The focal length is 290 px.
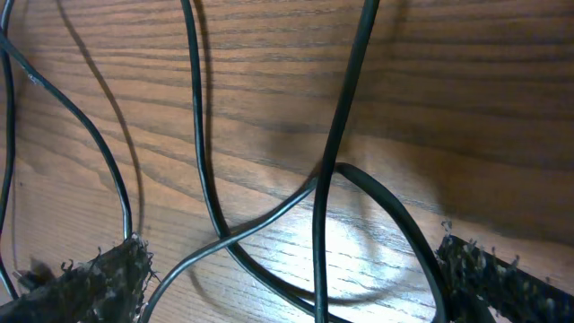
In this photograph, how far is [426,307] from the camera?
12.1cm

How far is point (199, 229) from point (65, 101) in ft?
0.458

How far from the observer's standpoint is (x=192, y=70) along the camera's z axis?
0.157m

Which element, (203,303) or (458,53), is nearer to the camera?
(458,53)

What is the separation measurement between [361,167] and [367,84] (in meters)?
0.035

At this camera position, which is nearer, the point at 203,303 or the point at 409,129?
the point at 409,129

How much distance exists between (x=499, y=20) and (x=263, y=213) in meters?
0.125

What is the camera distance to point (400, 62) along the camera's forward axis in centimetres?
11.7

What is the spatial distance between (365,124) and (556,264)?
84 mm

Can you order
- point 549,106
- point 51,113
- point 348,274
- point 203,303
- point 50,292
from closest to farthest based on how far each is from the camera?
point 50,292, point 549,106, point 348,274, point 203,303, point 51,113

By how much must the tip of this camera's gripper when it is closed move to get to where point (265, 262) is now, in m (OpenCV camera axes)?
(-0.010, 0.018, 0.056)

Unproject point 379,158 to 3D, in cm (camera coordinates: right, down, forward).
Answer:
(4.1, -0.1, 12.4)

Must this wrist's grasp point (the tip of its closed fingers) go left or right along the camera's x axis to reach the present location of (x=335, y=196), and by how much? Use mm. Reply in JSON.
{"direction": "right", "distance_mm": 24}

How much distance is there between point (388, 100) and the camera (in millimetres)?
120

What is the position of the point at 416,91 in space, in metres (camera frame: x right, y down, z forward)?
(0.053, -0.027, 0.116)

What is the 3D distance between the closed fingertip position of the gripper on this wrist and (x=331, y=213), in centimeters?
4.6

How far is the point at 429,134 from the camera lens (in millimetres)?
115

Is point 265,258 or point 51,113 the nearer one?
point 265,258

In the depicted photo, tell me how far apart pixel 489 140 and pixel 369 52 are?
0.057 metres

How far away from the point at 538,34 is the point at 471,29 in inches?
0.80

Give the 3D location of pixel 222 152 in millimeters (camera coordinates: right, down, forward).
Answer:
(-33, -4, 156)

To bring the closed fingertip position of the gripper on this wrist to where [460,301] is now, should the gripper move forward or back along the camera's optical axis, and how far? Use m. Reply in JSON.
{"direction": "back", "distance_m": 0.018}

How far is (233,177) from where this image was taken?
154 mm

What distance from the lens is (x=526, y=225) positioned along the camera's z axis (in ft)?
0.343

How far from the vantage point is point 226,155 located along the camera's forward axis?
155 mm

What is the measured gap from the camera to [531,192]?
0.103 metres

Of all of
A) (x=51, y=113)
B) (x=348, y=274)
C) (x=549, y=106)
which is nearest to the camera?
(x=549, y=106)
